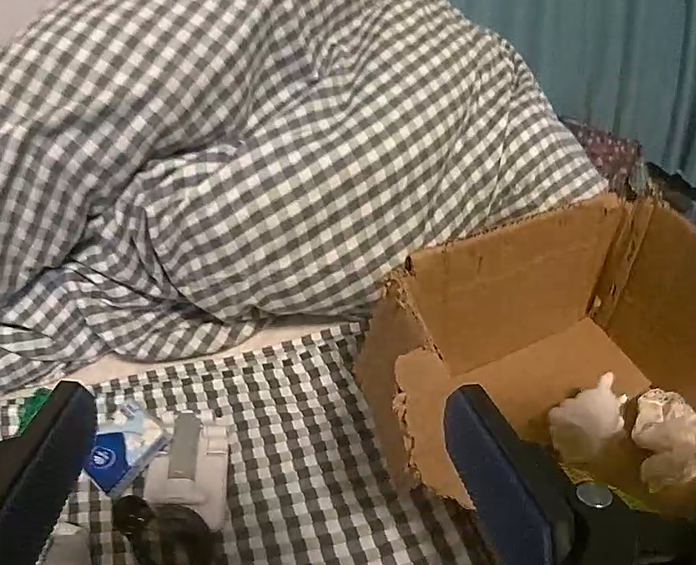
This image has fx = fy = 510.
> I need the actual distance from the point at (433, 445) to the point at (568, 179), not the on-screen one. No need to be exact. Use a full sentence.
The direct distance between the point at (433, 445) and the point at (568, 179) works out to 0.39 metres.
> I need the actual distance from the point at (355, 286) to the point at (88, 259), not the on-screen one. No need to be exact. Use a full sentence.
The direct distance between the point at (355, 286) and the point at (88, 259) works out to 0.25 metres.
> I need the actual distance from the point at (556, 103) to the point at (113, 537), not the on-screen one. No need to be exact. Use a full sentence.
The direct distance between the point at (556, 103) and the point at (113, 537) works out to 1.92 metres.
